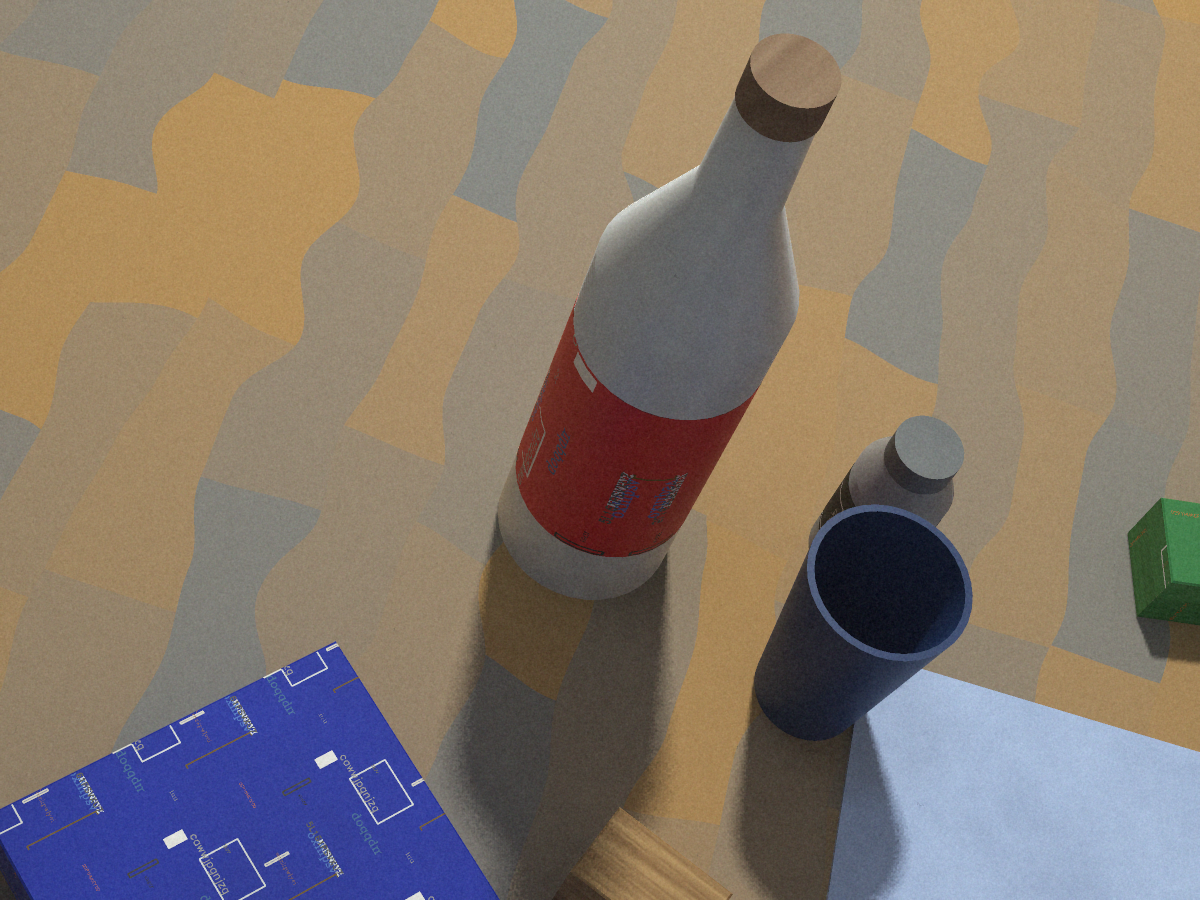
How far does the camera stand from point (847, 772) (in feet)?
2.87

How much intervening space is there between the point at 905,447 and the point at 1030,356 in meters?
0.18

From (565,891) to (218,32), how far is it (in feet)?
1.48

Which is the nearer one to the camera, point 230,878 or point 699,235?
point 699,235

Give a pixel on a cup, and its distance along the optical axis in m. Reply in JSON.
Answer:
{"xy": [877, 603], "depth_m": 0.864}

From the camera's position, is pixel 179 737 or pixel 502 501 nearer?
pixel 179 737

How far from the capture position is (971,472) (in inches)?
38.22

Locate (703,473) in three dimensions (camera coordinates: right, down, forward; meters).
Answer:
(0.040, 0.009, 0.819)

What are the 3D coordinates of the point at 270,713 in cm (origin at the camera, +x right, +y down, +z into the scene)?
(-12.5, 10.0, 79.9)

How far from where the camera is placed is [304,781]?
789 millimetres

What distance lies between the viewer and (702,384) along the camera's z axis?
745 millimetres

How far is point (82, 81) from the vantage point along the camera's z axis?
3.171ft

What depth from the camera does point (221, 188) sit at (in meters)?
0.95

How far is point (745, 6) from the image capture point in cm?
108.7

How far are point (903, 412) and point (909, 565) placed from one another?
0.15 metres

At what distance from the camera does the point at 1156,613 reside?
947mm

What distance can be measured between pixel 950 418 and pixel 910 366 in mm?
32

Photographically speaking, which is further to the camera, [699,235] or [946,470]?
[946,470]
